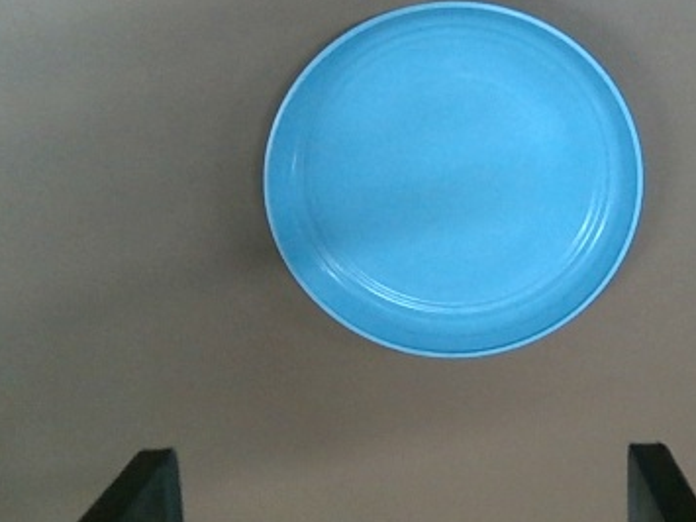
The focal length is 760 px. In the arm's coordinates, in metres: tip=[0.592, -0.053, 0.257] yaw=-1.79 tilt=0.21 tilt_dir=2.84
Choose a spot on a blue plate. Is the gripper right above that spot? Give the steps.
Blue plate: at (455, 171)
Spot straight below the gripper: (439, 136)
Offset right in the image ≈ 0.008 m
Offset up in the image ≈ -0.020 m
Image right, in the arm's axes = (cos(yaw), sin(yaw)) = (cos(-1.79), sin(-1.79)) = (-0.217, -0.976)
Image up, in the arm's axes = (-sin(yaw), cos(yaw)) = (0.976, -0.217)
Move = offset right × image right + offset up × image up = 0.008 × (-0.217, -0.976) + (-0.020) × (0.976, -0.217) = (-0.021, -0.003) m
Goal = tip + move = (0.592, -0.053) + (-0.021, -0.003) = (0.571, -0.056) m
Length of the move = √((-0.021)² + (-0.003)²) = 0.021 m
Lined up (within 0.02 m)? 0.021 ≥ 0.02, so no
